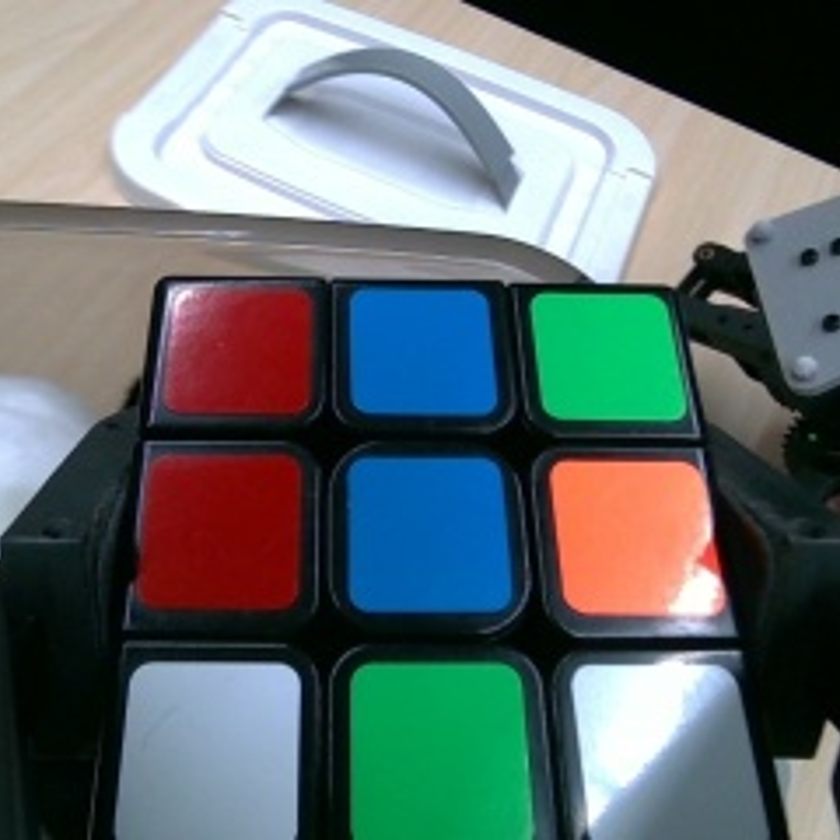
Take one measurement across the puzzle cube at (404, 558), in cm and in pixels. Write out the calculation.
Actual span ≈ 5.9 cm
Edges: (127, 558), (726, 558)
Apparent span = 726 - 127 = 599 px
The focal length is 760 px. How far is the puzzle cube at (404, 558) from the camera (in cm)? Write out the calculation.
Distance = focal length * actual span / apparent span = 760 * 5.9 / 599 = 7.5 cm
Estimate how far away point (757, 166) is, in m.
0.395
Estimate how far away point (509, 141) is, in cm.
38.1
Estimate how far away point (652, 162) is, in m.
0.377
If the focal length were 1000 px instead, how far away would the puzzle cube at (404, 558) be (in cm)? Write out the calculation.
Distance = focal length * actual span / apparent span = 1000 * 5.9 / 599 = 9.8 cm
